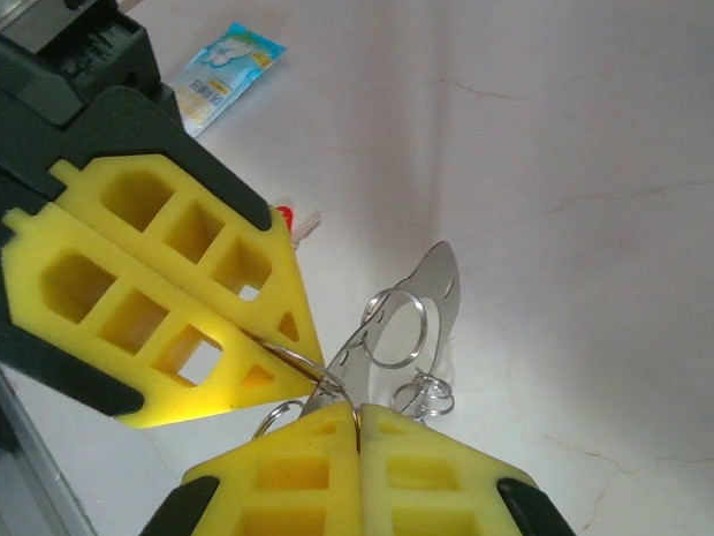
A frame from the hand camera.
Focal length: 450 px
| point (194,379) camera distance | 301 millimetres. |
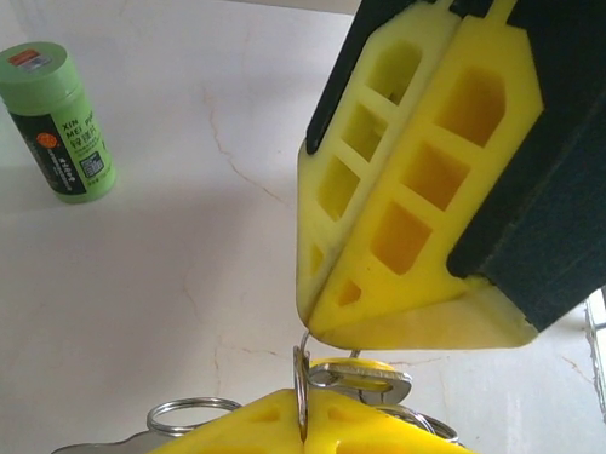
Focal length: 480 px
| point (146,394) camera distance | 271 millimetres. |
